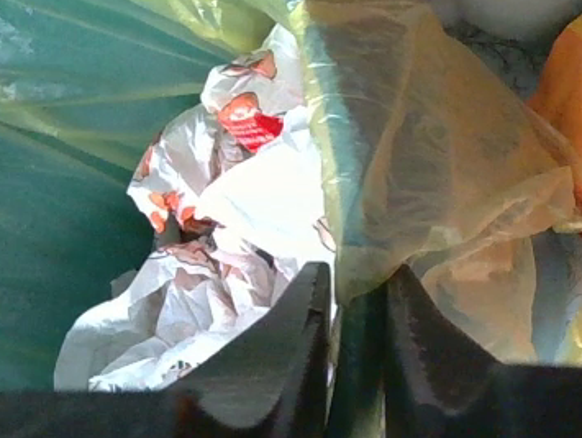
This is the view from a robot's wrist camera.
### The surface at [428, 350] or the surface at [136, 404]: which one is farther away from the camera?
the surface at [428, 350]

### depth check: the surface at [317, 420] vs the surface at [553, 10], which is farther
the surface at [553, 10]

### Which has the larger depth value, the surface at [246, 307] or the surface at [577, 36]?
the surface at [577, 36]

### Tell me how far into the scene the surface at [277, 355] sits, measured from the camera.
~9.1 centimeters

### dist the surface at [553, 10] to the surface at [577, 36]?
~2.2 centimeters

